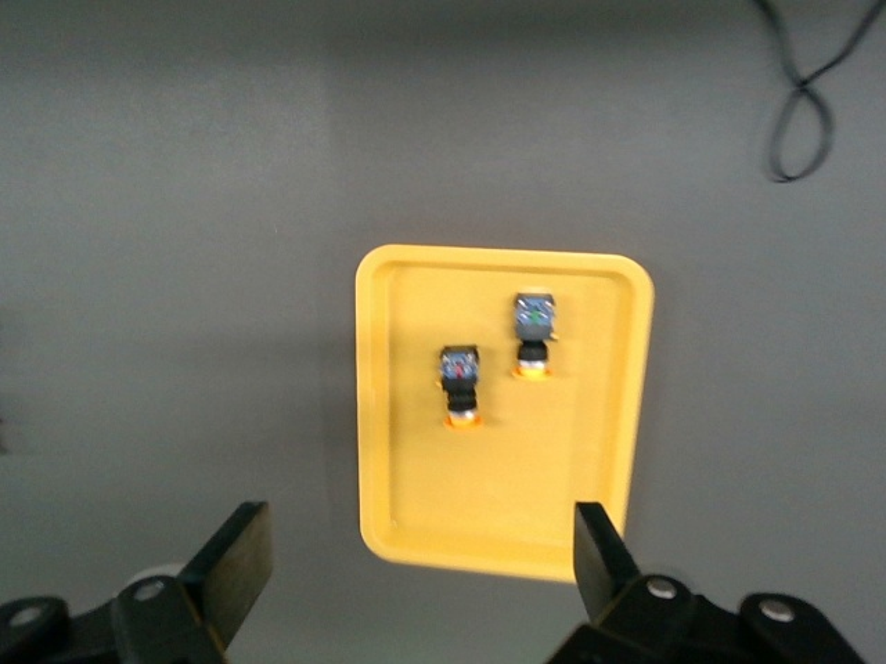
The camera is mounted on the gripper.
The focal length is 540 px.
Would you mind estimating how wide the yellow tray is?
Answer: 26.7cm
